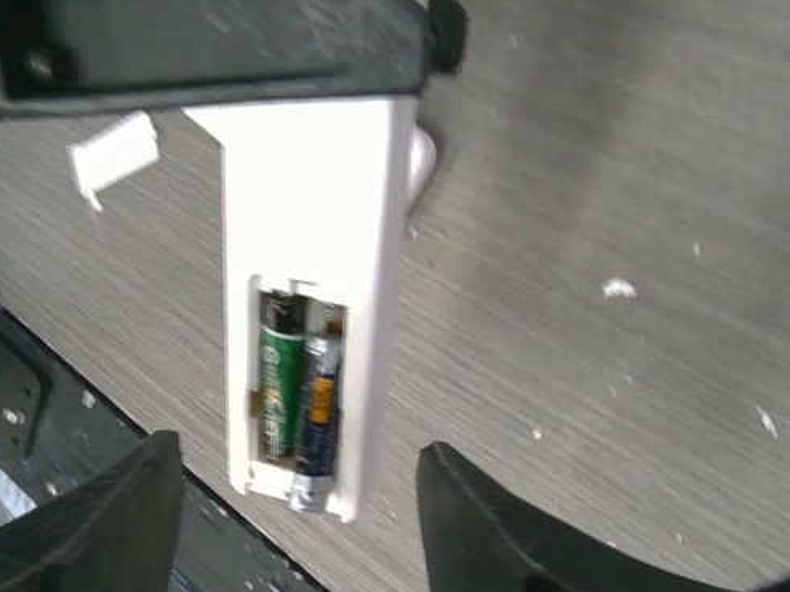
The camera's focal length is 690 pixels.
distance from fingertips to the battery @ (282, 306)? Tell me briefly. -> From the end effector fingertips to the battery @ (282, 306) it is 3cm.
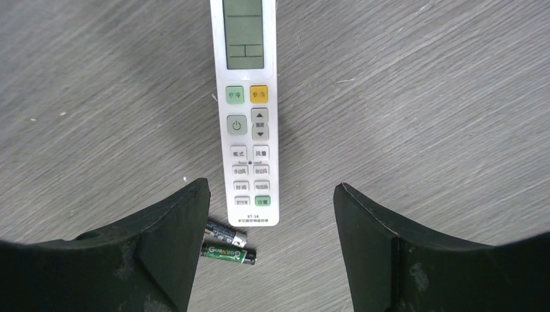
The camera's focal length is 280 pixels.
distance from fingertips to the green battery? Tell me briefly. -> From the end effector fingertips to the green battery it is 9cm.
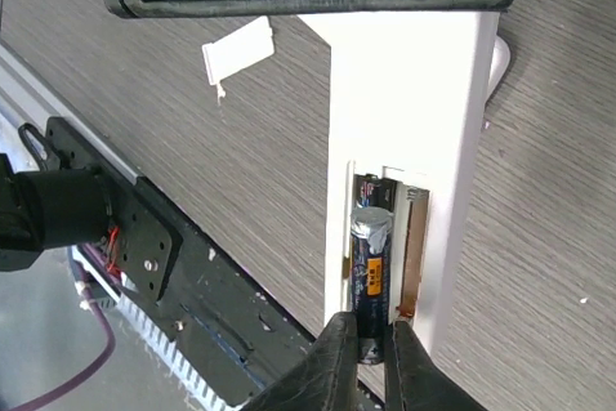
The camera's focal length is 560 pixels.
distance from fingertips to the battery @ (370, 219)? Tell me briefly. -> From the end effector fingertips to the battery @ (370, 219) it is 3cm.
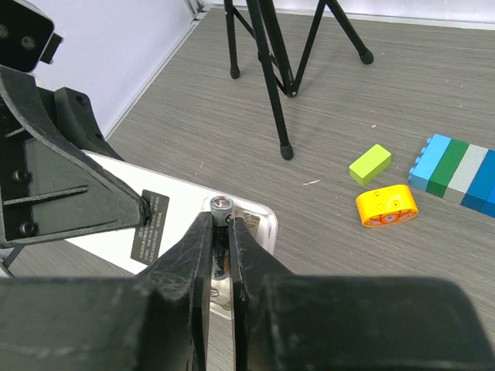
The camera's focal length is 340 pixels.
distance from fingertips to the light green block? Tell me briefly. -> From the end effector fingertips to the light green block it is 34cm.
